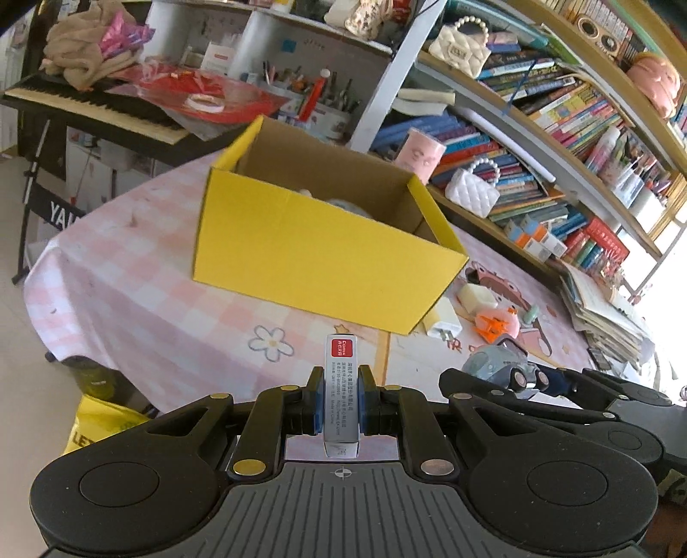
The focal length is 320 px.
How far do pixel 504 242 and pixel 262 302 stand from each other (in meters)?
0.686

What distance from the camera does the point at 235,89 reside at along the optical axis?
62.0 cm

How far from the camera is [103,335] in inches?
10.96

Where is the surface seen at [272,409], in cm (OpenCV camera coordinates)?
(-2.0, 3.2, 8.4)

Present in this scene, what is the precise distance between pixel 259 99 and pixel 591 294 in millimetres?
915

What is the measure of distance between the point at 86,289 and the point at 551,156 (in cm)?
100.1

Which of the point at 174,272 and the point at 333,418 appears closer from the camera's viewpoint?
the point at 333,418

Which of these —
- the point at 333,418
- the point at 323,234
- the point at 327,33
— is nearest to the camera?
the point at 333,418

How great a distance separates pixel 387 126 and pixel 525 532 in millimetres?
827

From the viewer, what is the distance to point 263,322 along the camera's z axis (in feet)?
0.943

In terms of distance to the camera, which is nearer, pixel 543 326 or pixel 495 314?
pixel 495 314

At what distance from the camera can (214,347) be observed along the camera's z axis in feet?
0.809

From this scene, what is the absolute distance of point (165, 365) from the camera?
0.881 ft

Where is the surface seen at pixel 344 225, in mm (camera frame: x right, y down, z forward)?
(-1, -57, 255)

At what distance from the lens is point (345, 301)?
319 mm

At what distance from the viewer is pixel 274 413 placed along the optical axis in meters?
0.082

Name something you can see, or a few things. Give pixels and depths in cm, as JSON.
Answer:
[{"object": "yellow box", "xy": [309, 253], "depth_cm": 27.1}, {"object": "desk", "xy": [129, 301], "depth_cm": 23.9}, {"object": "thin little box", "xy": [341, 395], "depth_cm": 11.0}]

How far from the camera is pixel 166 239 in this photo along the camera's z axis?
12.03 inches
